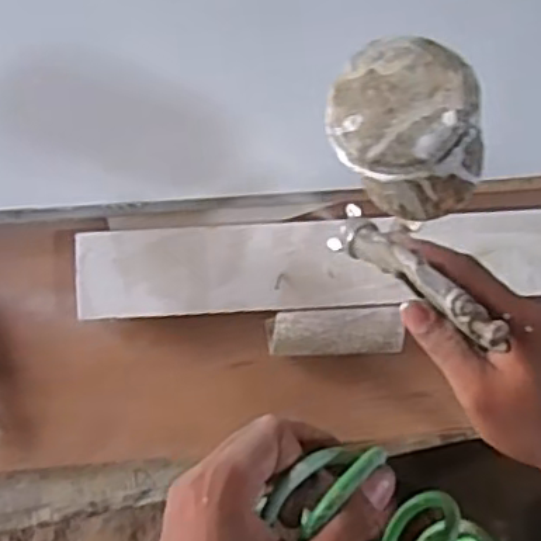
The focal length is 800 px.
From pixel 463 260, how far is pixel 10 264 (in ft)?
1.253

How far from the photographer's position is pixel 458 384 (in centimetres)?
47.2

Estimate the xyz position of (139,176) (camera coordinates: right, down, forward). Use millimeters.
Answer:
(-108, -81, 679)

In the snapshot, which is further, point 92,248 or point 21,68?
point 21,68

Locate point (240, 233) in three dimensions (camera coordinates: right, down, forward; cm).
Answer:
(-2.2, -3.1, 64.1)

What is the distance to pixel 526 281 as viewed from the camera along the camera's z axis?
635mm

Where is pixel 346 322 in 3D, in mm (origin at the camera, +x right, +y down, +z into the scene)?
(61, 39, 634)

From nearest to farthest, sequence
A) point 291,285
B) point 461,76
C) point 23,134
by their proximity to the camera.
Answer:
1. point 461,76
2. point 291,285
3. point 23,134

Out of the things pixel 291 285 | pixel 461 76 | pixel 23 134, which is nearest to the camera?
pixel 461 76

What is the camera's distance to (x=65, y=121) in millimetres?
702

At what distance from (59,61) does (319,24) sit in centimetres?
25.2

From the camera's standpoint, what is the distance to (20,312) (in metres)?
0.676

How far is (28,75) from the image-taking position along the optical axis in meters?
0.715

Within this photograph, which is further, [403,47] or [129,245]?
[129,245]

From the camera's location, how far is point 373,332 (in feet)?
2.060

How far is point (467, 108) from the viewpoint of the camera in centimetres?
39.0

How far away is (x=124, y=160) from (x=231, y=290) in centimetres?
15.0

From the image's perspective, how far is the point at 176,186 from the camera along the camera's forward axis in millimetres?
657

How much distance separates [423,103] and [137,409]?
38.6 cm

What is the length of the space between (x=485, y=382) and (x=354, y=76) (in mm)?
190

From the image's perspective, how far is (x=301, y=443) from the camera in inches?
16.86

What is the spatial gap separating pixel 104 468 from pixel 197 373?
0.350ft
